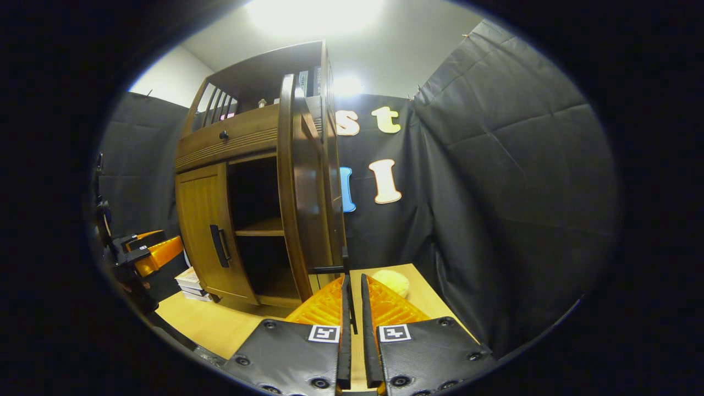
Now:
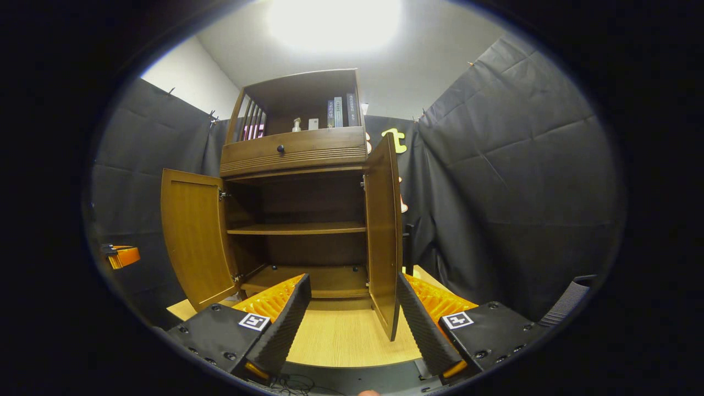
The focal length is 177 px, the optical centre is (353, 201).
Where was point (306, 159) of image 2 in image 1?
[250, 143]
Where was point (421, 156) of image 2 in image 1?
[418, 136]
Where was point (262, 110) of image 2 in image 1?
[232, 97]
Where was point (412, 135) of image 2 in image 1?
[408, 114]
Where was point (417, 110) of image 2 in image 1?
[412, 87]
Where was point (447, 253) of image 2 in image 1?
[446, 250]
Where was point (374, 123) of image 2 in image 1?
[363, 102]
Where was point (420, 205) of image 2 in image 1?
[417, 193]
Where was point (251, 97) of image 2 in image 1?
[216, 85]
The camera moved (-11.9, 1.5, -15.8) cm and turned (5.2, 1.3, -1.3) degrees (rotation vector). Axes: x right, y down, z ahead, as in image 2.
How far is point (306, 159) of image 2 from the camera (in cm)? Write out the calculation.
Same point in image 1: (250, 143)
Lens distortion: too large to triangulate
Depth by eye ≈ 54.4 cm
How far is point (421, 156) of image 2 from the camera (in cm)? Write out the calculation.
Same point in image 1: (418, 136)
Lens distortion: too large to triangulate
Depth by eye ≈ 139.4 cm
